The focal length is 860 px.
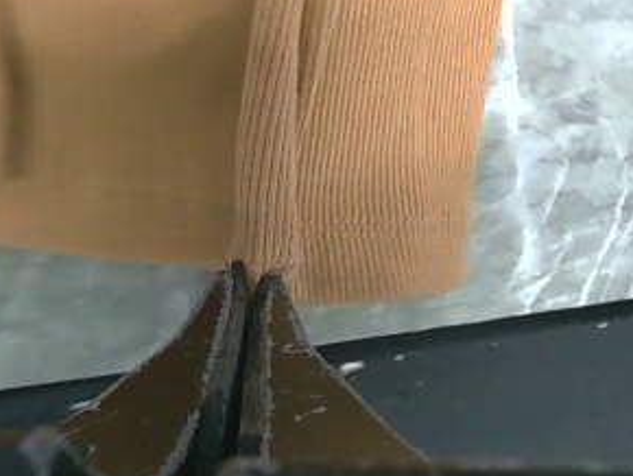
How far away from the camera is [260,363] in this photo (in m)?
0.102

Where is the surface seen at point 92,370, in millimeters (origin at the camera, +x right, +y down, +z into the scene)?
(-47, 28, 181)

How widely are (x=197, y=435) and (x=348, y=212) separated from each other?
0.105 m

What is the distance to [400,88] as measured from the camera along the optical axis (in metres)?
0.178

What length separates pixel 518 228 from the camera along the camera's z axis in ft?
0.718

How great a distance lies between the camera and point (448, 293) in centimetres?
21.6

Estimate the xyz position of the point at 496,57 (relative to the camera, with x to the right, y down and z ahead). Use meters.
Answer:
(0.042, -0.042, 0.199)

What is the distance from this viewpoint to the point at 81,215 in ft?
0.537

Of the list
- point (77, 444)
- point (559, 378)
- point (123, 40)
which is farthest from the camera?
point (559, 378)

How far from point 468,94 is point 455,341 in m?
0.066

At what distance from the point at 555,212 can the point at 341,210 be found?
0.071 metres

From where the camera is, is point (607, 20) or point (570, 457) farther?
point (570, 457)

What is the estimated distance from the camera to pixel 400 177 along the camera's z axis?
0.184 m

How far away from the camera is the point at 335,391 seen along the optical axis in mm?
93

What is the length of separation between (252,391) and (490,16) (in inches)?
4.74

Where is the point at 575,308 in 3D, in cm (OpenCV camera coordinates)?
(7.1, 1.9, 23.8)

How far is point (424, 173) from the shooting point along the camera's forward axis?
0.616ft

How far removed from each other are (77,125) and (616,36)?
0.135 m

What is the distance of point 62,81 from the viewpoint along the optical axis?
153 millimetres

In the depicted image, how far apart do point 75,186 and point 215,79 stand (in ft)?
0.110

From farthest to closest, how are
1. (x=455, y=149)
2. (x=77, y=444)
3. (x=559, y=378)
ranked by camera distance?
(x=559, y=378) > (x=455, y=149) > (x=77, y=444)

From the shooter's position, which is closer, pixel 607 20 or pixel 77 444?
pixel 77 444

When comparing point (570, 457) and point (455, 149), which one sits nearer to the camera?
point (455, 149)
